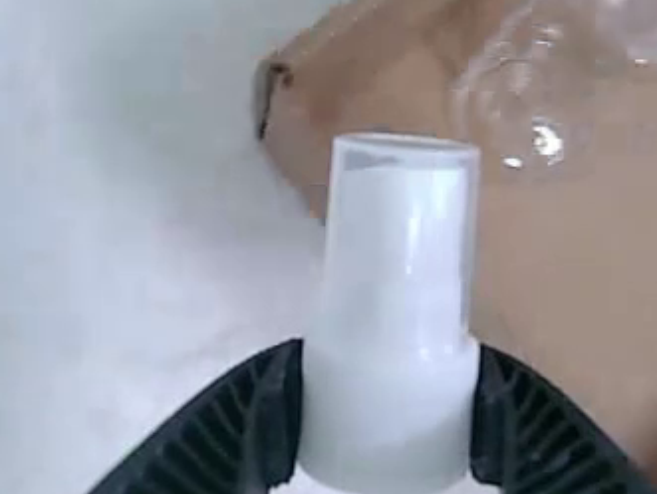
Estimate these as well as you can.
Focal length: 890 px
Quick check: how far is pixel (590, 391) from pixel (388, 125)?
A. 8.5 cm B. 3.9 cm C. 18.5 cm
A

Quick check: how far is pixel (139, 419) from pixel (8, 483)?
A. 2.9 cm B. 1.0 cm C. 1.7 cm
A

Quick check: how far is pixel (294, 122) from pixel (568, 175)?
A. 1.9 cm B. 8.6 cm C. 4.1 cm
B

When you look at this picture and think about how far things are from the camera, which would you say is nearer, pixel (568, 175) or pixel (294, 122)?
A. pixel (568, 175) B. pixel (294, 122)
B

